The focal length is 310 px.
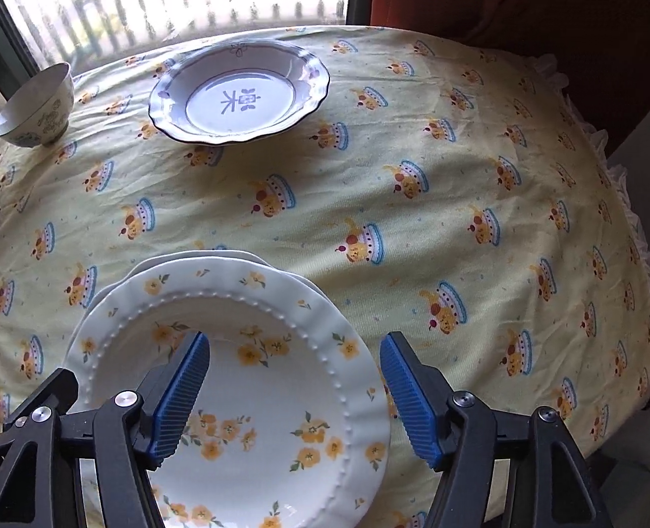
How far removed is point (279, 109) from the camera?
271 millimetres

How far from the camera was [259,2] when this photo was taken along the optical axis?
1388 mm

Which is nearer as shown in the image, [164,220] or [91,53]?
[164,220]

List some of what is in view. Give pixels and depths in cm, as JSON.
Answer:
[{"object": "purple-rimmed deep plate", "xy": [241, 97], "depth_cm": 27.7}]

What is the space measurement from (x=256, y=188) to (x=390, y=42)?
31.1 cm

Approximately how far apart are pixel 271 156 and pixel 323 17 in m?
1.990

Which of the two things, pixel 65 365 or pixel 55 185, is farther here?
pixel 55 185

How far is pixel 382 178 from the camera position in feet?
0.833

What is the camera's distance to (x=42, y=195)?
224 millimetres

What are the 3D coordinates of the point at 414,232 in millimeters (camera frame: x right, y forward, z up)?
(72, 240, 24)

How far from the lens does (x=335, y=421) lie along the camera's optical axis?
0.158 m

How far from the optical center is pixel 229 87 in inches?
11.13

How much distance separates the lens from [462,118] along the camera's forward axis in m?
0.299

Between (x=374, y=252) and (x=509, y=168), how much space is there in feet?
0.616

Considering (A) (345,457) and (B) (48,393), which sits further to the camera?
(A) (345,457)

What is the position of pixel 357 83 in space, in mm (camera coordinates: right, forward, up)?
(40, 307, 202)

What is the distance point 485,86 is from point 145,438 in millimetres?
481

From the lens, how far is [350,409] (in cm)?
15.6
